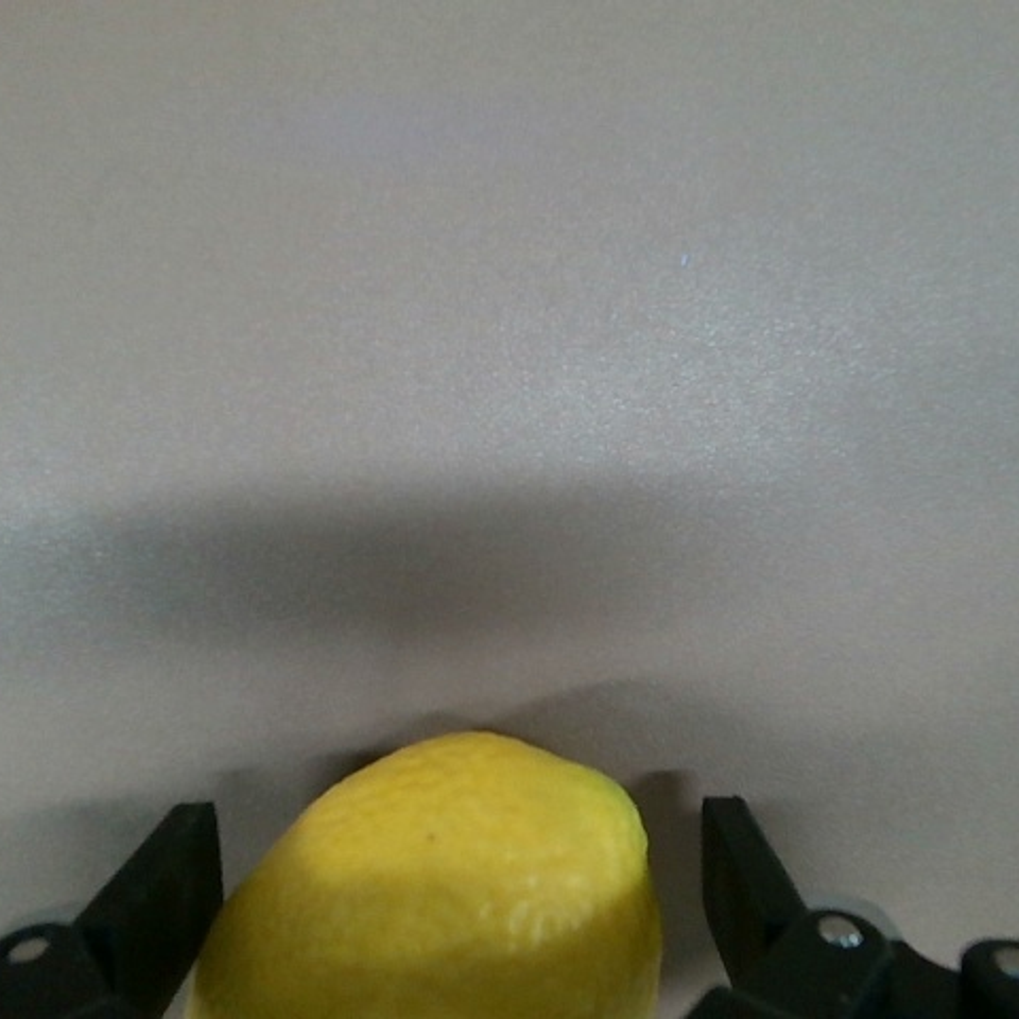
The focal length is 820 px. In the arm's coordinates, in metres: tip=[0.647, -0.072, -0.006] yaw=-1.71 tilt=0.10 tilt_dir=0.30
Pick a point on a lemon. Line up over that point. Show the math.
Lemon: pixel (465, 879)
Going straight down, the gripper lands at: (462, 811)
Gap right in the picture ≈ 0.005 m
Gap up in the picture ≈ 0.007 m (measured parallel to the ground, though from here the point appears below the landing spot)
Picture right, in the arm's axes = (cos(yaw), sin(yaw)) = (cos(-1.71), sin(-1.71)) = (-0.139, -0.990)
Picture up, in the arm's axes = (-sin(yaw), cos(yaw)) = (0.990, -0.139)
Move = gap right × picture right + gap up × picture up = 0.005 × (-0.139, -0.990) + 0.007 × (0.990, -0.139) = (0.006, -0.006) m
New position = tip + move = (0.647, -0.072) + (0.006, -0.006) = (0.653, -0.078) m
Distance to move = √(0.006² + (-0.006)²) = 0.008 m
Already lined up (within 0.02 m)? 0.008 < 0.02, so yes
